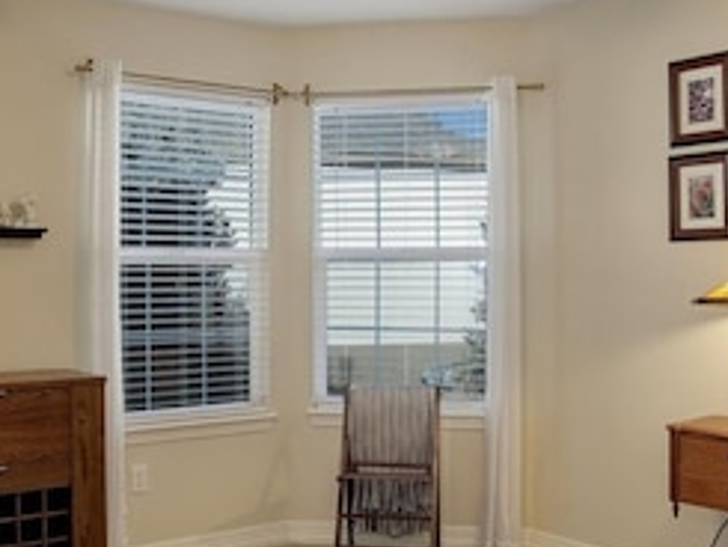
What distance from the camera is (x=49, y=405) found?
3427 mm

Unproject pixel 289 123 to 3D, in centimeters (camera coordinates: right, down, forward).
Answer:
(-35, -70, 461)

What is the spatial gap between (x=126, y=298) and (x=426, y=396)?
4.48 ft

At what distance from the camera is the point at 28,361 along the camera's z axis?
3.88 metres

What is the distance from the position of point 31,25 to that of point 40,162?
548mm

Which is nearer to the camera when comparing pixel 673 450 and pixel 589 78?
pixel 673 450

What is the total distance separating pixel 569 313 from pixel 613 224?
44 centimetres

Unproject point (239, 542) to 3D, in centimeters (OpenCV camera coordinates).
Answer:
(-57, 122, 444)

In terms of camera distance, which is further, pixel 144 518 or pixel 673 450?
pixel 144 518

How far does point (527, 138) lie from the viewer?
14.8 feet

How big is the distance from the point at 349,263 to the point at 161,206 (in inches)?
36.4

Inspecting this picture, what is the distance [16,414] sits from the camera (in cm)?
336

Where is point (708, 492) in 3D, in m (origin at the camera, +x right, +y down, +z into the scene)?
(1.15, 0.74, 3.43)

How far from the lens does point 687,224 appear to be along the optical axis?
155 inches

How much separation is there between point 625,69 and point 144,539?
282cm

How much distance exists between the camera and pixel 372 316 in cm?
467

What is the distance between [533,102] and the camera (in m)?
4.49

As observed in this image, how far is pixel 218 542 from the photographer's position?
4369 millimetres

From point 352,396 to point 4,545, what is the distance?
1.61m

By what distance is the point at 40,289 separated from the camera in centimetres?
392
